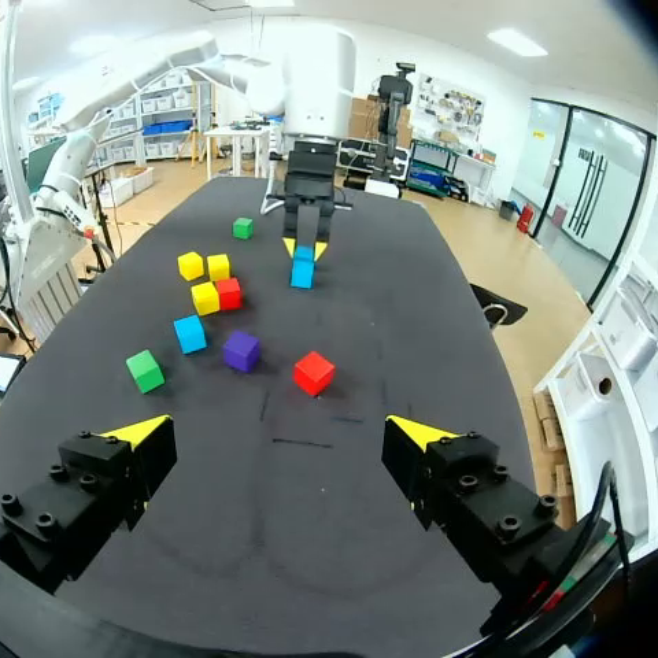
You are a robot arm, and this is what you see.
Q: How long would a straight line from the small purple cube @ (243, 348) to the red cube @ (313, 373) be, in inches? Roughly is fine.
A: Around 3 inches.
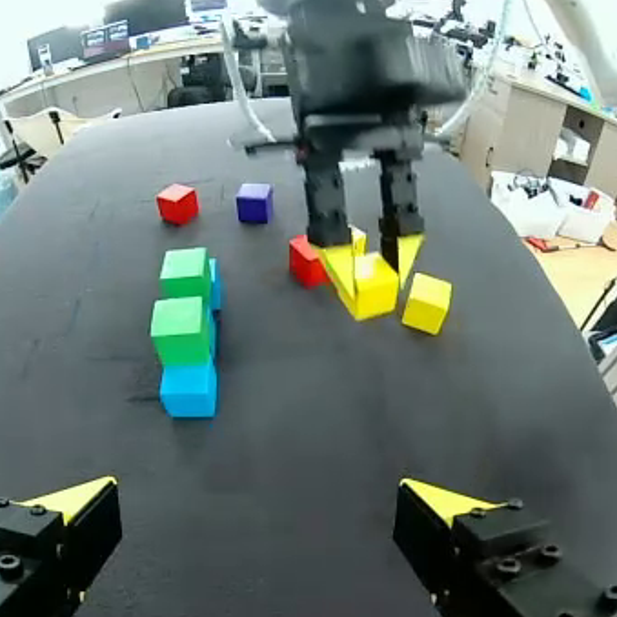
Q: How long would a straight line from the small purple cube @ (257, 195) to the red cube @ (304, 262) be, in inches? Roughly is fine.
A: Around 4 inches.
